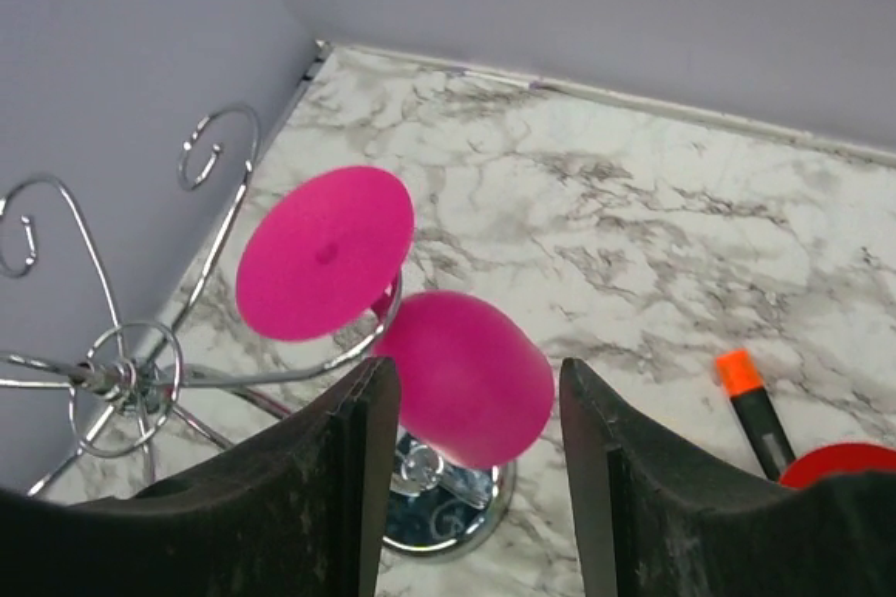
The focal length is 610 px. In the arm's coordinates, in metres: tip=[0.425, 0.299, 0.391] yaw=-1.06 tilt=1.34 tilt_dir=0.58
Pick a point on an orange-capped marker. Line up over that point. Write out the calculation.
Orange-capped marker: at (736, 367)
Spot straight below the gripper: (633, 520)
Offset right in the picture ≈ 0.093 m
Offset up in the picture ≈ 0.106 m
Picture right, in the arm's axes = (cos(yaw), sin(yaw)) = (cos(-1.06), sin(-1.06)) = (0.489, -0.872)
Picture up, in the arm's axes = (-sin(yaw), cos(yaw)) = (0.872, 0.489)
Move = offset right × picture right + offset up × picture up = 0.093 × (0.489, -0.872) + 0.106 × (0.872, 0.489) = (0.138, -0.029) m
Target = tip + move = (0.425, 0.299) + (0.138, -0.029) = (0.563, 0.270) m
Distance to move = √(0.138² + (-0.029)²) = 0.141 m
Lined up to begin with (within 0.02 m)? 0.141 ≥ 0.02, so no
